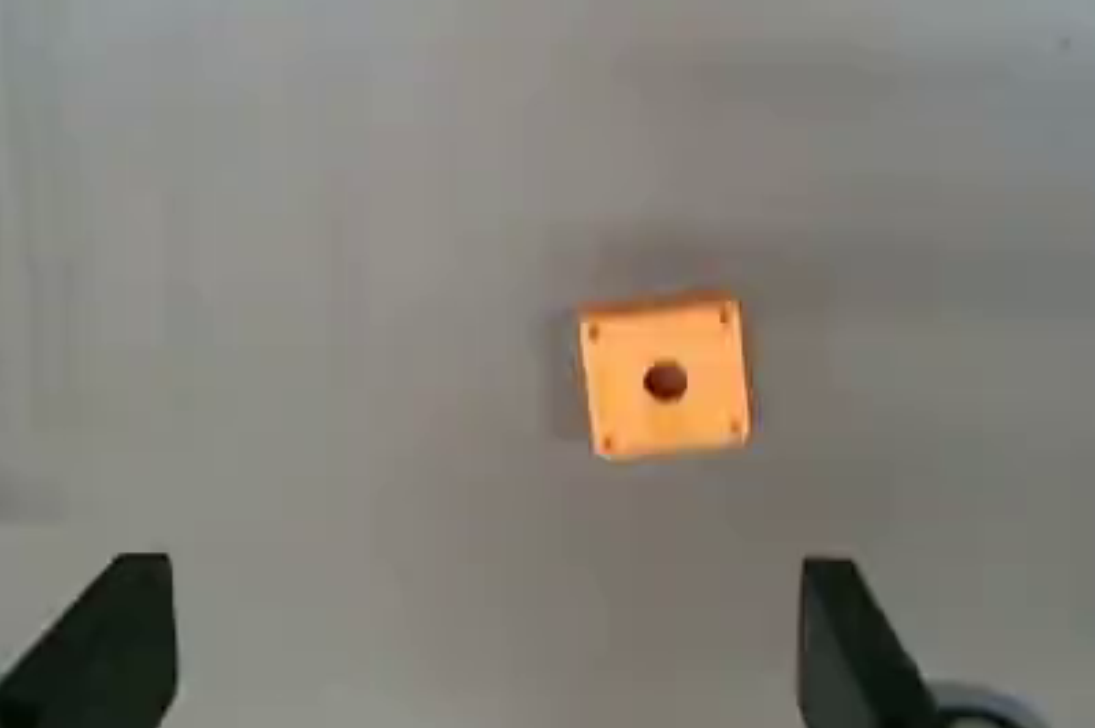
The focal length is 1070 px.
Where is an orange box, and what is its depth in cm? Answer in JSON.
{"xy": [663, 362], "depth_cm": 52.0}
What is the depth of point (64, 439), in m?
0.55
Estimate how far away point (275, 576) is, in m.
0.57
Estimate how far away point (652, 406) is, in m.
0.52
